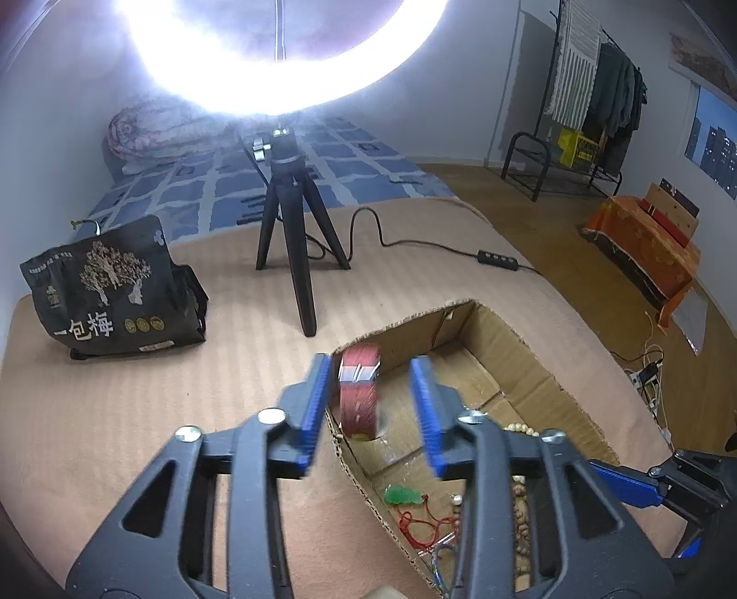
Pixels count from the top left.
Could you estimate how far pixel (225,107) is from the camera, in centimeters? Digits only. 16.6
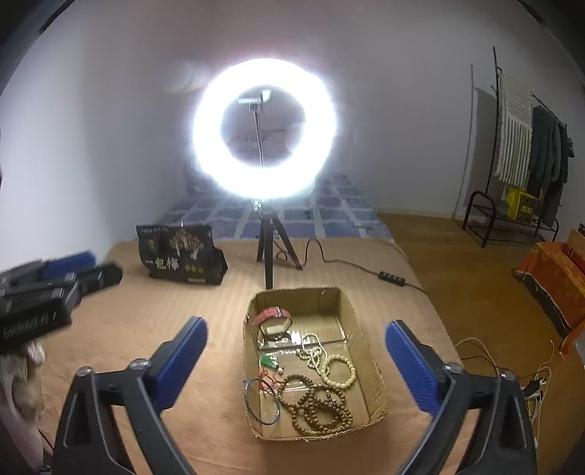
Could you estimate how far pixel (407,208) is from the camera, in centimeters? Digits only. 177.9
